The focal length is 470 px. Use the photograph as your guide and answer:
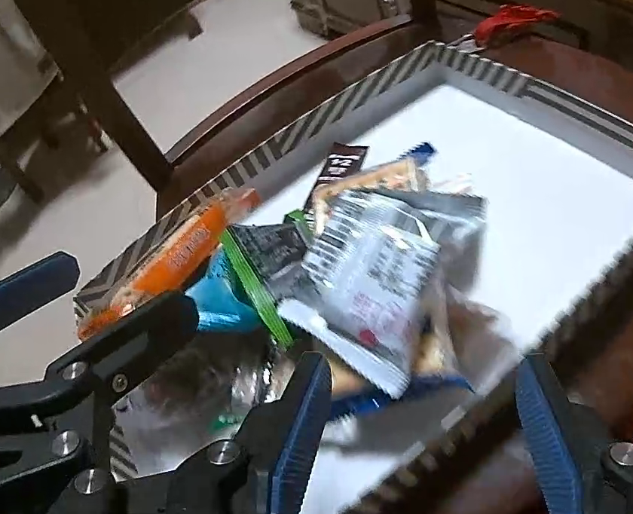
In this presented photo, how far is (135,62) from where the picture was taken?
1943 mm

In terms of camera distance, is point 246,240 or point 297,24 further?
point 297,24

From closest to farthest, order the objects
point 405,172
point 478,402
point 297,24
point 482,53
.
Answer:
point 478,402, point 405,172, point 482,53, point 297,24

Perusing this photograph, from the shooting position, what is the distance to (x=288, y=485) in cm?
8.0

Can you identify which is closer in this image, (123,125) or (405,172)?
(405,172)

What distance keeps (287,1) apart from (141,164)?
164.8cm

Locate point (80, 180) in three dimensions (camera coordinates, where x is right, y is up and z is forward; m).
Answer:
(-0.802, 0.245, 1.397)

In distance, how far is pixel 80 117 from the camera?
143.5cm

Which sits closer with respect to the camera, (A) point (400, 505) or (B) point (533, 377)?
(B) point (533, 377)

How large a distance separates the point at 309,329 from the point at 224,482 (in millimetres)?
105

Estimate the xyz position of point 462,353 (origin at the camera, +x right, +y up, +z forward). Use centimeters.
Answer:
(6.7, -4.5, 20.5)

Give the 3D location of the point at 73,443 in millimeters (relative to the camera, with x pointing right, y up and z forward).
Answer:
(-54, -39, 85)

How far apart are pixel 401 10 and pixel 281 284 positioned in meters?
0.380

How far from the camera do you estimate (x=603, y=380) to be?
0.563 ft

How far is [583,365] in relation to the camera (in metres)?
0.179

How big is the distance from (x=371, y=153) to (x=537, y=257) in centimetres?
14.2

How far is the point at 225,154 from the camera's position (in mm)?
396

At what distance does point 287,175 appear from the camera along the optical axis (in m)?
0.327

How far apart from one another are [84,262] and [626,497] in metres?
1.262

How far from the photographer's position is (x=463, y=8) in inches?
26.26

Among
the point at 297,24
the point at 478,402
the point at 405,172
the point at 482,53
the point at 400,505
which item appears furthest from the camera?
the point at 297,24

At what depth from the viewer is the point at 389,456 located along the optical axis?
0.626ft

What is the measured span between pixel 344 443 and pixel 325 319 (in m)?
0.067
